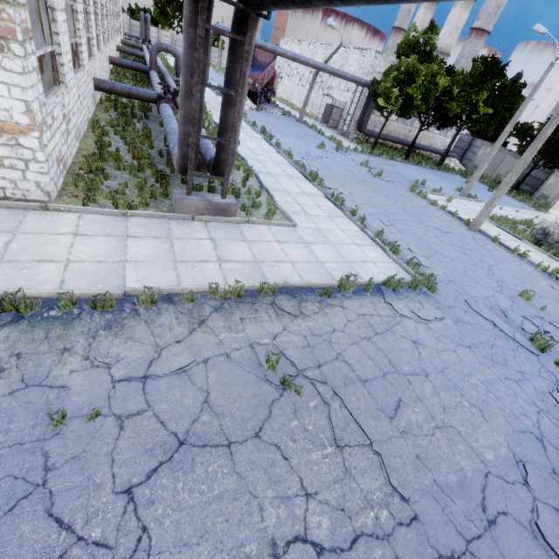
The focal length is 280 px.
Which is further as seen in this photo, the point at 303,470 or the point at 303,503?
the point at 303,470

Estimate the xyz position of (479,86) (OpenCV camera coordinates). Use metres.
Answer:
(18.53, -17.81, 25.84)

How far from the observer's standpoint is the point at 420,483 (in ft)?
13.1

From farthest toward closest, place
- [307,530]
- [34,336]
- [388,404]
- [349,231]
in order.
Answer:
1. [349,231]
2. [388,404]
3. [34,336]
4. [307,530]

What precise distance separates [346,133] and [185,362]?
31.9 meters

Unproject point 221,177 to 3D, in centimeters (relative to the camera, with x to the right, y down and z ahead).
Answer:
(-163, -286, 787)

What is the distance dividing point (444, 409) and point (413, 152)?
127ft

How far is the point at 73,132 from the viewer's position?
30.6 ft

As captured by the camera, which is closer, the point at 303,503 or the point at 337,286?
the point at 303,503

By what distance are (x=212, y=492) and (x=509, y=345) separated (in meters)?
8.00

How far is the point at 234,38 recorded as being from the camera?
20.9 feet

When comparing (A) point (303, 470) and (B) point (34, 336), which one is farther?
(B) point (34, 336)

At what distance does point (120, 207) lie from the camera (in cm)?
746

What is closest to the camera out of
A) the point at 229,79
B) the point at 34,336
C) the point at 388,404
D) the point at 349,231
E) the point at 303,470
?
the point at 303,470

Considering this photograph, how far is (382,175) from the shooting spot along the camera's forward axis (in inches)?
778

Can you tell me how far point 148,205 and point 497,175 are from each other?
42.0 metres

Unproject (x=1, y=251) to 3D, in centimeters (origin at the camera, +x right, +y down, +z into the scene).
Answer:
(-520, -51, 523)

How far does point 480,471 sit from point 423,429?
0.94 metres

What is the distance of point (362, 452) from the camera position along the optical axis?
4113 mm

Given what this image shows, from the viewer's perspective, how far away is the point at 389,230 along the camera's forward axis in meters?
11.8

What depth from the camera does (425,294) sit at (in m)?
8.27

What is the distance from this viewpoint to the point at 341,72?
26.1 m

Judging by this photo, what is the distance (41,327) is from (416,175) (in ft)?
87.2
